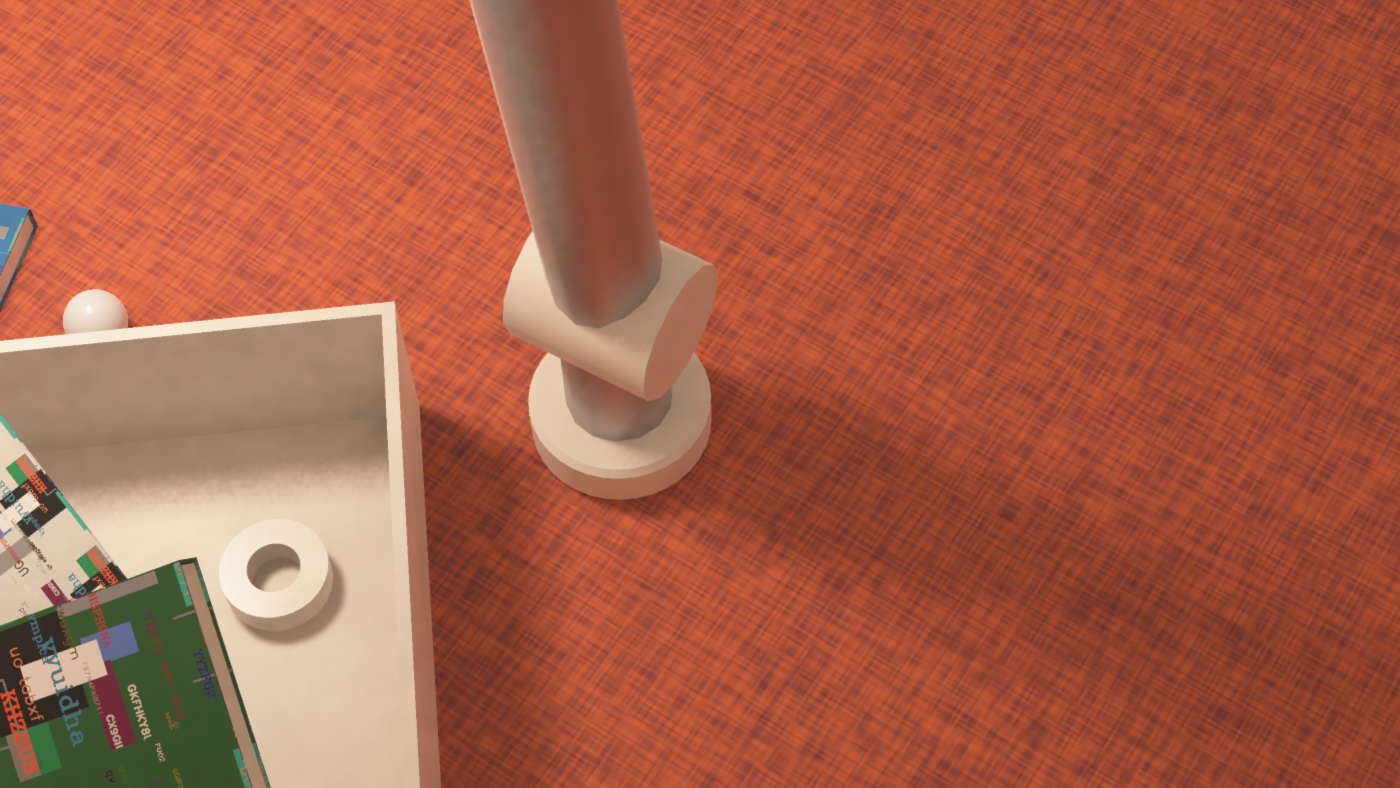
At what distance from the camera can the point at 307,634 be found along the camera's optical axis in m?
1.355

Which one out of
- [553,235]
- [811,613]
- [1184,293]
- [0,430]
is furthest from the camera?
[1184,293]

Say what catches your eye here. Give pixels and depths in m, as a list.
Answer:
- ball (94, 313): 1.428 m

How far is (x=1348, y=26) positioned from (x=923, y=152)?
31.4cm

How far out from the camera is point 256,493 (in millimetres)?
1403

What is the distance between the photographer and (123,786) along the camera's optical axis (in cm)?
116.7

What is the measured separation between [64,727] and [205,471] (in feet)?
0.874

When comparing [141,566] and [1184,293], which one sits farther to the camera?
[1184,293]

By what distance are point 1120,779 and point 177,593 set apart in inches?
21.13

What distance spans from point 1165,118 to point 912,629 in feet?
1.366

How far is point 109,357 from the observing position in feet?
4.382

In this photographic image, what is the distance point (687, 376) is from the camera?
4.602 ft

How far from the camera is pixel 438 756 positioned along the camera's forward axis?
1.313 m

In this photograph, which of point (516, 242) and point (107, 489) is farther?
point (516, 242)

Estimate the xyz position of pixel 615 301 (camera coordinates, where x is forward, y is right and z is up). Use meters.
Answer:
(1.238, -0.046, 0.050)

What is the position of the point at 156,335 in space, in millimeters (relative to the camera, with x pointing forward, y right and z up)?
(1323, -313, 34)

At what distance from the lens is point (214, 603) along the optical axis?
136.6 cm

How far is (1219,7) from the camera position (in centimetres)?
158.6
